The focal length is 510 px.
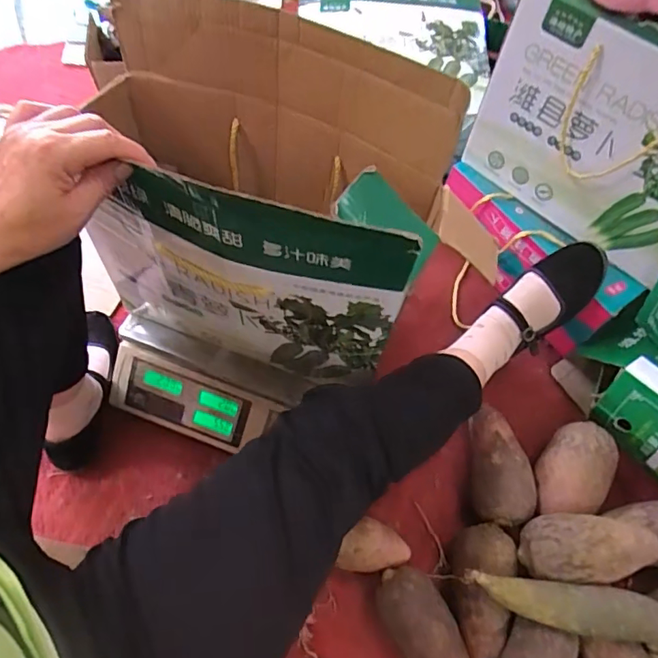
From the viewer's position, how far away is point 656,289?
0.684m

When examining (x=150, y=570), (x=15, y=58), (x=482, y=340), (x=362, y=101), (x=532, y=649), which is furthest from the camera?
(x=15, y=58)

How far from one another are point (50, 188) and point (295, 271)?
18.6 centimetres

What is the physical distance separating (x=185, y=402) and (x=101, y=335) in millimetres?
197

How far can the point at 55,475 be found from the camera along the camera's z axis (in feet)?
2.289

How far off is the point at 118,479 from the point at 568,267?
70.2 centimetres

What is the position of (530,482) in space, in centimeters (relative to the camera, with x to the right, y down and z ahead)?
(26.5, 20.3, 66.8)

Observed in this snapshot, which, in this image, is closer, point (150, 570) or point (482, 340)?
point (150, 570)

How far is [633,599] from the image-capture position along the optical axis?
0.573 m

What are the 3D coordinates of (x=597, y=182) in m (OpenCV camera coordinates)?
(0.357, -0.194, 0.700)

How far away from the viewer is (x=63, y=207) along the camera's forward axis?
0.353 metres

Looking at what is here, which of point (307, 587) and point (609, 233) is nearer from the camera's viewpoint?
point (307, 587)

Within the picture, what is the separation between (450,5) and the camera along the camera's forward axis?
102.4 centimetres

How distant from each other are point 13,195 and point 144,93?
0.289m

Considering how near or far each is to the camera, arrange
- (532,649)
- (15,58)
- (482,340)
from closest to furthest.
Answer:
(532,649), (482,340), (15,58)

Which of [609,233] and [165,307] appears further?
[609,233]

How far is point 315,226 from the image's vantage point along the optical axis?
362 millimetres

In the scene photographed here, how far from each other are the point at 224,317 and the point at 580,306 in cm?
49.5

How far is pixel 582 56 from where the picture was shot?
631 mm

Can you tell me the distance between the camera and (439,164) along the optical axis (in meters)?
0.493

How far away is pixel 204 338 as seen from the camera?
68.5 cm

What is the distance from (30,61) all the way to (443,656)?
1.322 m

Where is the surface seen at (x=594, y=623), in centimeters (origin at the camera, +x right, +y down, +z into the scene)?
(29.3, 32.6, 55.6)
